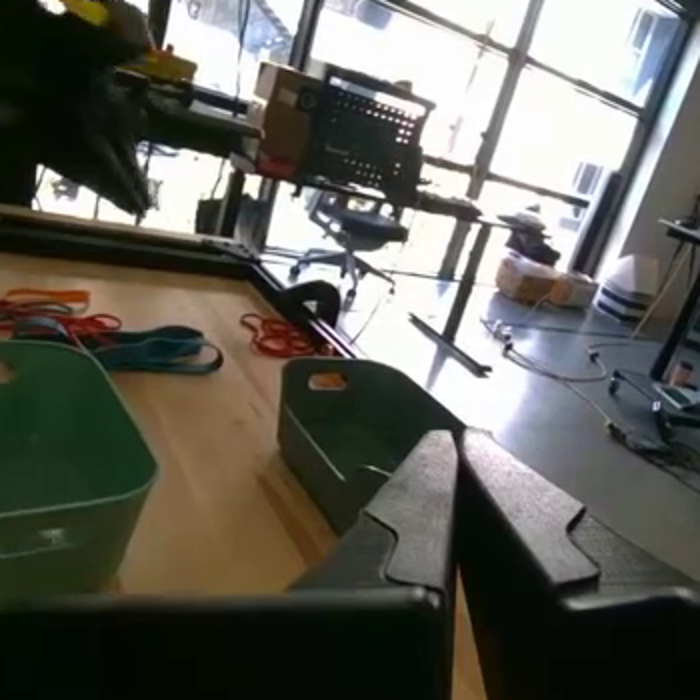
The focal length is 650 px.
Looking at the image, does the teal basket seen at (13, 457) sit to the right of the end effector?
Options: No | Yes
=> No
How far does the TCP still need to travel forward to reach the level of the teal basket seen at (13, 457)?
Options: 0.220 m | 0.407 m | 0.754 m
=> 0.220 m
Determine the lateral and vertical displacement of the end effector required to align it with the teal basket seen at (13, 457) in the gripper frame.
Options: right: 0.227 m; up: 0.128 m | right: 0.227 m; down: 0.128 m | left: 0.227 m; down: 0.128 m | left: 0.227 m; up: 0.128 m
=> left: 0.227 m; down: 0.128 m
